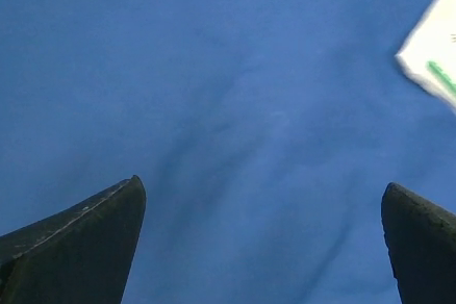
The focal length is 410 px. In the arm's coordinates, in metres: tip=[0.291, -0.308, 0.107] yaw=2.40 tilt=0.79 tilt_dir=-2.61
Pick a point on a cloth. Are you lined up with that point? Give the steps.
Cloth: pixel (204, 49)
Where the gripper would land if lowered vertically: (221, 156)
Gap right in the picture: about -0.009 m
Gap up in the picture: about 0.058 m
Picture right, in the arm's axes = (cos(yaw), sin(yaw)) = (cos(2.40), sin(2.40)) = (-0.737, 0.675)
Picture up, in the arm's axes = (-sin(yaw), cos(yaw)) = (-0.675, -0.737)
Move = gap right * picture right + gap up * picture up = -0.009 * (-0.737, 0.675) + 0.058 * (-0.675, -0.737) = (-0.033, -0.049) m
Goal = tip + move = (0.291, -0.308) + (-0.033, -0.049) = (0.258, -0.357) m
Distance to move = sqrt((-0.033)^2 + (-0.049)^2) = 0.059 m
Lined up (within 0.02 m)? 0.059 >= 0.02, so no
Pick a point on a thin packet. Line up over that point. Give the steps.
Thin packet: pixel (452, 54)
Where the gripper would land if lowered vertically: (221, 156)
Gap right in the picture: about 0.142 m
Gap up in the picture: about 0.058 m
Picture right, in the arm's axes = (cos(yaw), sin(yaw)) = (cos(2.40), sin(2.40)) = (-0.737, 0.675)
Picture up, in the arm's axes = (-sin(yaw), cos(yaw)) = (-0.675, -0.737)
Move = gap right * picture right + gap up * picture up = 0.142 * (-0.737, 0.675) + 0.058 * (-0.675, -0.737) = (-0.144, 0.053) m
Goal = tip + move = (0.291, -0.308) + (-0.144, 0.053) = (0.147, -0.255) m
Distance to move = sqrt((-0.144)^2 + 0.053^2) = 0.153 m
Lined up before moving (within 0.02 m)? 0.153 >= 0.02, so no
